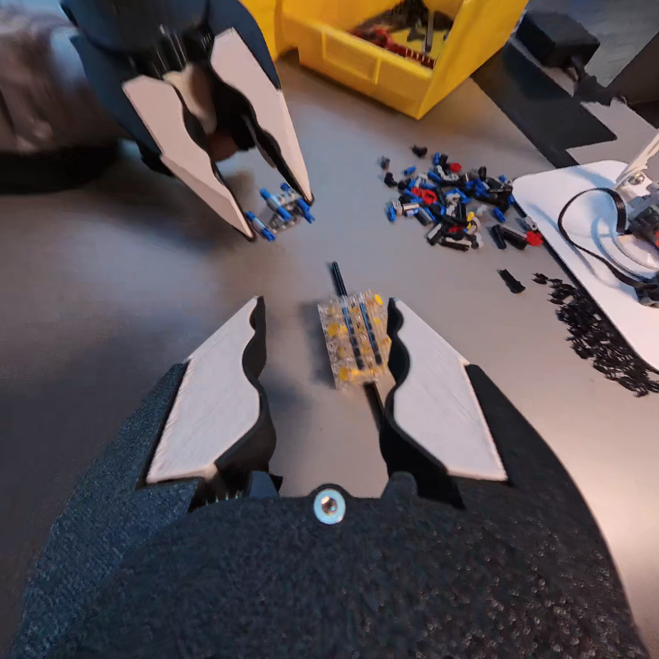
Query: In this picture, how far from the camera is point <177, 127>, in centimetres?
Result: The camera is 15.7 centimetres from point <177, 127>.
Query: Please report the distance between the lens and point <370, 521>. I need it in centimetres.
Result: Roughly 5.0 centimetres from the viewpoint.
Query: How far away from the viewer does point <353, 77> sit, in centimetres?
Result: 33.0 centimetres.
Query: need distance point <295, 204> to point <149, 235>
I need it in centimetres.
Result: They're about 15.3 centimetres apart.
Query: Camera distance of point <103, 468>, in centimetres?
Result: The depth is 6.2 centimetres.
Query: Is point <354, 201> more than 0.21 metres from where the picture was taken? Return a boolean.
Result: true
